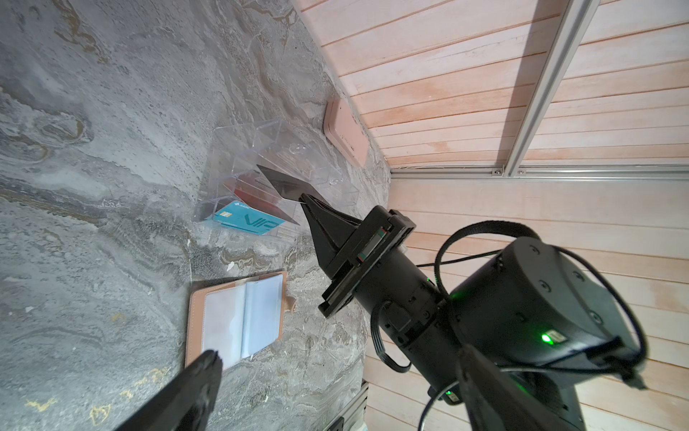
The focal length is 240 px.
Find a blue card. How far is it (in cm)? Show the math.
Location: (245, 222)
Opposite edges: (219, 210), (277, 226)
Span in the image = sqrt((277 - 219)^2 + (226 - 210)^2) = 60 px
Actual span ≈ 7.1 cm
Distance = focal length * actual span / span in the image = 240 * 7.1 / 60 = 28.4 cm
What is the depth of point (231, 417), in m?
0.321
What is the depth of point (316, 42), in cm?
43.5
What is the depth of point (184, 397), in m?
0.072
